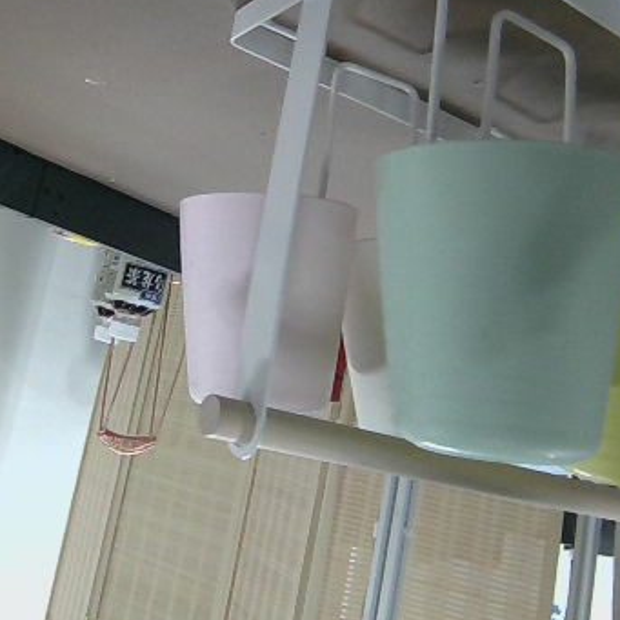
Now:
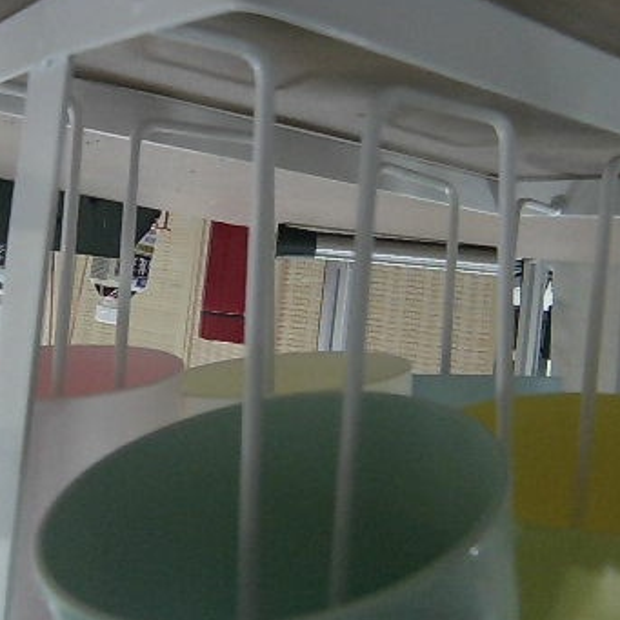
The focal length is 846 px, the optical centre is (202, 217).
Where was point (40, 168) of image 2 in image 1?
[313, 40]
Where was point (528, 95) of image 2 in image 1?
[581, 7]
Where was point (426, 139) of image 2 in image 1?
[517, 114]
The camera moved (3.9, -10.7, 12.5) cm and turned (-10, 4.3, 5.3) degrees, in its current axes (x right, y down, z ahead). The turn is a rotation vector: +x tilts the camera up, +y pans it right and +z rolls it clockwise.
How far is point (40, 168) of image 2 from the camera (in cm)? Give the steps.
In image 1: (313, 40)
Lens distortion: small
With the camera's turn undone = (313, 40) rotated by (10, -4.3, -5.3) degrees = (229, -127)
Parallax in y = -127 - 168 = -295 px
Pixels from centre = -127 - 217 = -344 px
Depth = (focal length × move down - pixels from centre × move ahead) / parallax = (846 × (-10.7) - (-344) × 12.5) / (-295) = (-9052.2 - (-4300)) / (-295) = -4752.2 / (-295) = 16.1 cm
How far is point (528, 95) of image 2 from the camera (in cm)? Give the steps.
In image 1: (581, 7)
Lens distortion: small
With the camera's turn undone = (581, 7) rotated by (10, -4.3, -5.3) degrees = (500, -183)
Parallax in y = -183 - 95 = -278 px
Pixels from centre = -183 - 217 = -400 px
Depth = (focal length × move down - pixels from centre × move ahead) / parallax = (846 × (-10.7) - (-400) × 12.5) / (-278) = (-9052.2 - (-5000)) / (-278) = -4052.2 / (-278) = 14.6 cm
